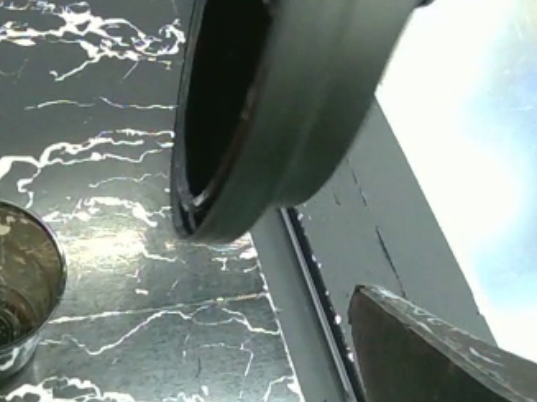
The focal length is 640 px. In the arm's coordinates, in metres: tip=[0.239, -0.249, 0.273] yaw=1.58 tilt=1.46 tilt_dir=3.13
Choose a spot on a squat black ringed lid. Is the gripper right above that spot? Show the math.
Squat black ringed lid: at (307, 33)
Going straight down, the gripper lands at: (169, 302)
Offset right in the picture: about 0.005 m
Offset up in the picture: about 0.005 m
Picture right, in the arm's axes = (cos(yaw), sin(yaw)) = (cos(1.58), sin(1.58)) = (-0.009, 1.000)
Picture up, in the arm's axes = (-sin(yaw), cos(yaw)) = (-1.000, -0.009)
Move = offset right * picture right + offset up * picture up = 0.005 * (-0.009, 1.000) + 0.005 * (-1.000, -0.009) = (-0.005, 0.005) m
New position = tip + move = (0.239, -0.249) + (-0.005, 0.005) = (0.234, -0.244) m
Distance to move = sqrt((-0.005)^2 + 0.005^2) = 0.007 m
Lined up (within 0.02 m)? 0.007 < 0.02, so yes
